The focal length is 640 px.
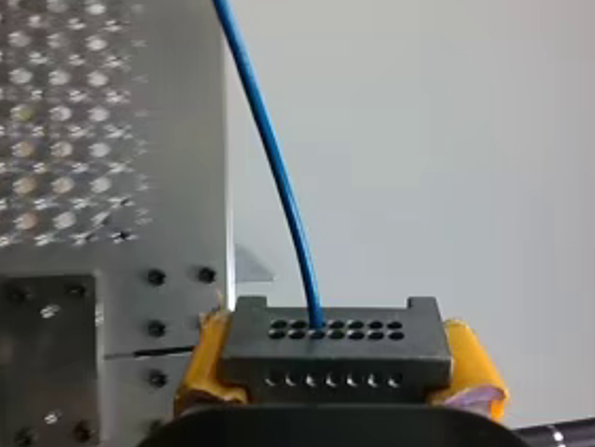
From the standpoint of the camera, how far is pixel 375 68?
108.4 cm

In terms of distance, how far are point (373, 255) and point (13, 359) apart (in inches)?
30.75

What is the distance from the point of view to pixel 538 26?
1.174 m

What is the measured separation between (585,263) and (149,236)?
3.459 feet

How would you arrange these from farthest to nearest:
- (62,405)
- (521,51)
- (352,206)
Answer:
(521,51) → (352,206) → (62,405)

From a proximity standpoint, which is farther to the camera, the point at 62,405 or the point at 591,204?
the point at 591,204

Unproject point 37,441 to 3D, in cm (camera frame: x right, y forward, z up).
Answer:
(-14.6, 36.3, -12.3)

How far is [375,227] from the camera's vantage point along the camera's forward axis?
3.564 feet

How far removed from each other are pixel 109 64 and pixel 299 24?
716mm

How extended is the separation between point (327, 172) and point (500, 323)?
434 millimetres

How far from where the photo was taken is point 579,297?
120.7 centimetres

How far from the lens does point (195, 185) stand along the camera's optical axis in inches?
15.25

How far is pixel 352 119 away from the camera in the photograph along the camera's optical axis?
3.523ft

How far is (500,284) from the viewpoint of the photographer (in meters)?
1.159

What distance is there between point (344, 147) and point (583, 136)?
49.1 centimetres

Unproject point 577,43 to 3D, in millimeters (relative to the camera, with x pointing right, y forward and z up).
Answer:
(529, 1198, 340)

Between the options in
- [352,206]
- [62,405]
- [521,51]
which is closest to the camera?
[62,405]

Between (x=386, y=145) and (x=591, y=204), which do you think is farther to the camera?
(x=591, y=204)

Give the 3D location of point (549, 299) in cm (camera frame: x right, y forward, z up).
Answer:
(47.9, 118.9, -14.5)

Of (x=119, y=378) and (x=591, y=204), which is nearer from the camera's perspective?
(x=119, y=378)

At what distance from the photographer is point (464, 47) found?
3.713 feet

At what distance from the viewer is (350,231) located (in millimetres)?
1074

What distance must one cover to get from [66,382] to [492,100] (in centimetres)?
97.4
